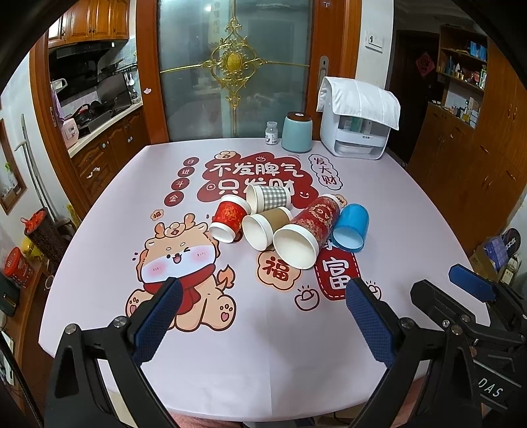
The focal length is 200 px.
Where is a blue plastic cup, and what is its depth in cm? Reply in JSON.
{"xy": [350, 228], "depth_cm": 36.9}
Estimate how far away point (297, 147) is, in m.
0.691
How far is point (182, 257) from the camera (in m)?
0.379
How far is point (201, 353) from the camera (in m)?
0.255
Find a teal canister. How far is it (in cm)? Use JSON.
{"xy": [297, 132], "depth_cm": 64.8}
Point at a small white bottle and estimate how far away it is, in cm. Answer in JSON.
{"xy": [271, 132], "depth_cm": 71.6}
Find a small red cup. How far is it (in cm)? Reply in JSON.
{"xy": [228, 219], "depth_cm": 38.0}
